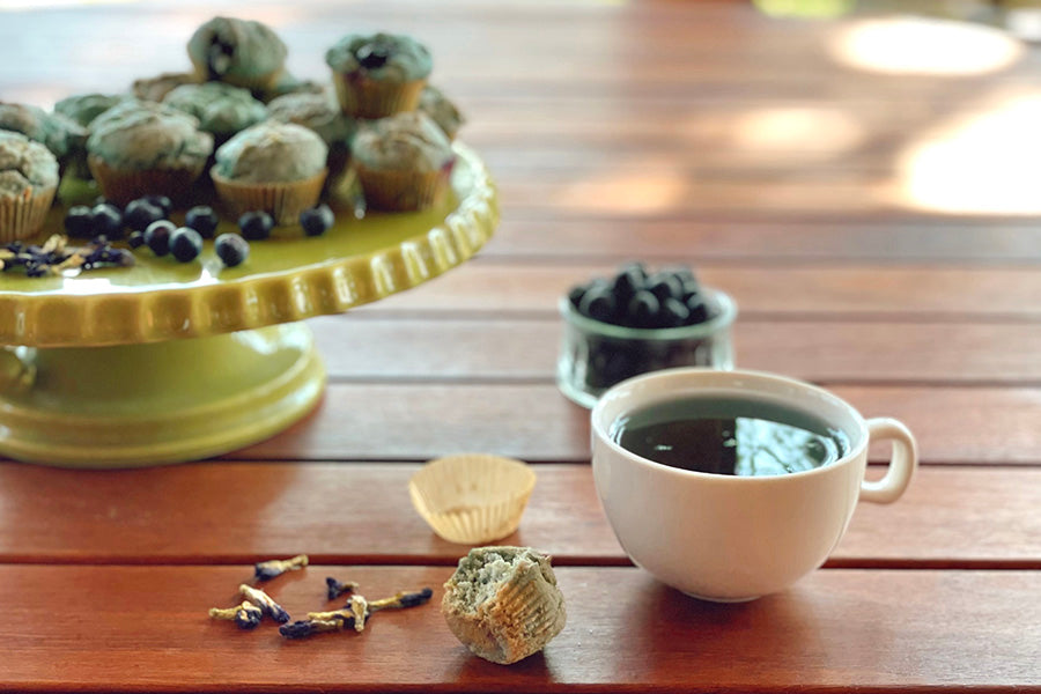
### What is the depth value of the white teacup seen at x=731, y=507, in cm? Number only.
62.3

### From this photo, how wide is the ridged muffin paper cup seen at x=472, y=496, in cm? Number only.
4.5

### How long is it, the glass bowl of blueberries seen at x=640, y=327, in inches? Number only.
3.1

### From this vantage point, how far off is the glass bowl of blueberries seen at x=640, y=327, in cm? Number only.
82.3

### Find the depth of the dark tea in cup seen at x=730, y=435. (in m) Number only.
0.664

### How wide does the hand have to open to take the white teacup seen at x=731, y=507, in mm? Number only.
106

